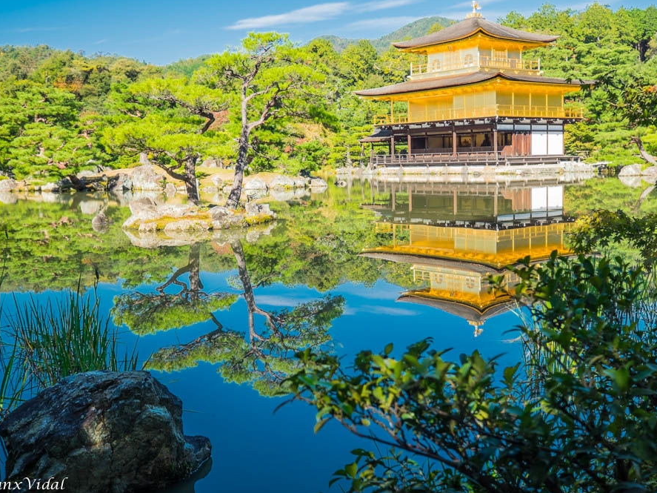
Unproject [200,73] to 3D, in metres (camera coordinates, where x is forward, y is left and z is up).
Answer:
(14.77, 3.06, 4.12)

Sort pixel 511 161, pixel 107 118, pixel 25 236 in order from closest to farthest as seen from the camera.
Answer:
pixel 25 236, pixel 107 118, pixel 511 161

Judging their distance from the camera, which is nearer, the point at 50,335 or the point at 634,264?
the point at 50,335

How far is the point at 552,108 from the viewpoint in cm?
3022

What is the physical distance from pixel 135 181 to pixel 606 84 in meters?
26.0

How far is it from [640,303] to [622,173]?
24.0 metres

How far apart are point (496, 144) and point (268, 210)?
15294 millimetres

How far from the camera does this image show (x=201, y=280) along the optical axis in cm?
884

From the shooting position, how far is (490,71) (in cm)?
2931

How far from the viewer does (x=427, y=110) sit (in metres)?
31.4

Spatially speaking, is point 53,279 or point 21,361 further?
point 53,279

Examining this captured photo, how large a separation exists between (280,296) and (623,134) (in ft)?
82.8

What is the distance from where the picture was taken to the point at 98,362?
4281 millimetres

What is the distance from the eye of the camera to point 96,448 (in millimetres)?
3213

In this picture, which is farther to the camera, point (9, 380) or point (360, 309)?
point (360, 309)

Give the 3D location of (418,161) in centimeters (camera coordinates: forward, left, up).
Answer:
(2997, -441, 415)

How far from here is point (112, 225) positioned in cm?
1517

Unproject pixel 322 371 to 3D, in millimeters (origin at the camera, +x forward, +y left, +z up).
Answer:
(1907, 18, -387)

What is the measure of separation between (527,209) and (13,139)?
22646mm

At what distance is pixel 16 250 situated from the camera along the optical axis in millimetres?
11729

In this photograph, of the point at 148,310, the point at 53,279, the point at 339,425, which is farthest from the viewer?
the point at 53,279

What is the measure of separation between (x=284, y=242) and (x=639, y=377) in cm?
1060

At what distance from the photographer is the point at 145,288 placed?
8333mm
